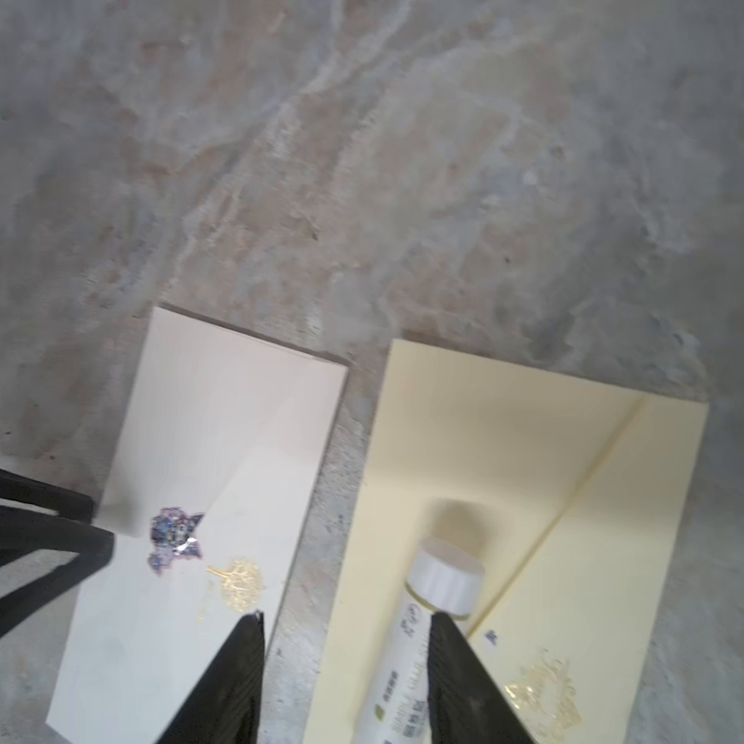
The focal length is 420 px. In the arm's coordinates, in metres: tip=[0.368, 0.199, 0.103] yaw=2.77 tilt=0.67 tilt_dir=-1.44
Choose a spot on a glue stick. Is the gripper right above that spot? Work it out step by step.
Glue stick: at (405, 650)
Spot straight below the gripper: (402, 553)
Gap right in the picture ≈ 0.005 m
Gap up in the picture ≈ -0.025 m
Picture right, in the arm's axes = (cos(yaw), sin(yaw)) = (cos(2.77), sin(2.77)) = (-0.932, 0.363)
Picture up, in the arm's axes = (-sin(yaw), cos(yaw)) = (-0.363, -0.932)
Move = gap right * picture right + gap up * picture up = 0.005 * (-0.932, 0.363) + (-0.025) * (-0.363, -0.932) = (0.004, 0.025) m
Goal = tip + move = (0.368, 0.199) + (0.004, 0.025) = (0.372, 0.224) m
Distance to move = sqrt(0.004^2 + 0.025^2) = 0.025 m
Lined up (within 0.02 m)? 0.025 >= 0.02, so no
